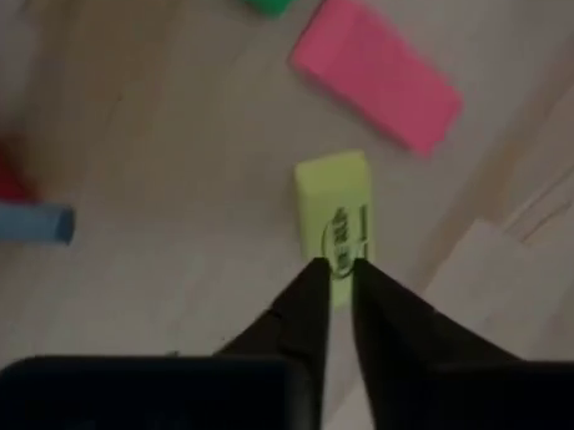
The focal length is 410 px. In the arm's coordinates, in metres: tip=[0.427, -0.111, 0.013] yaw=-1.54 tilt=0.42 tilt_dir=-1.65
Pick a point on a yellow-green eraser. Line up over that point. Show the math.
Yellow-green eraser: at (333, 212)
Going straight down, the gripper lands at: (317, 252)
Offset right in the image ~ 0.004 m
Offset up in the image ~ 0.013 m
Image right, in the arm's axes = (cos(yaw), sin(yaw)) = (cos(-1.54), sin(-1.54)) = (0.031, -1.000)
Image up, in the arm's axes = (-sin(yaw), cos(yaw)) = (1.000, 0.031)
Move = offset right * image right + offset up * image up = 0.004 * (0.031, -1.000) + 0.013 * (1.000, 0.031) = (0.013, -0.004) m
New position = tip + move = (0.427, -0.111) + (0.013, -0.004) = (0.440, -0.115) m
Length of the move = sqrt(0.013**2 + (-0.004)**2) = 0.014 m
Already lined up (within 0.02 m)? 0.014 < 0.02, so yes
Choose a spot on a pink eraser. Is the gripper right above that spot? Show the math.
Pink eraser: at (377, 87)
Going straight down, the gripper lands at: (317, 252)
Offset right in the image ~ 0.015 m
Offset up in the image ~ 0.049 m
Image right, in the arm's axes = (cos(yaw), sin(yaw)) = (cos(-1.54), sin(-1.54)) = (0.031, -1.000)
Image up, in the arm's axes = (-sin(yaw), cos(yaw)) = (1.000, 0.031)
Move = offset right * image right + offset up * image up = 0.015 * (0.031, -1.000) + 0.049 * (1.000, 0.031) = (0.049, -0.013) m
New position = tip + move = (0.427, -0.111) + (0.049, -0.013) = (0.476, -0.124) m
Length of the move = sqrt(0.049**2 + (-0.013)**2) = 0.051 m
Lined up (within 0.02 m)? 0.051 >= 0.02, so no
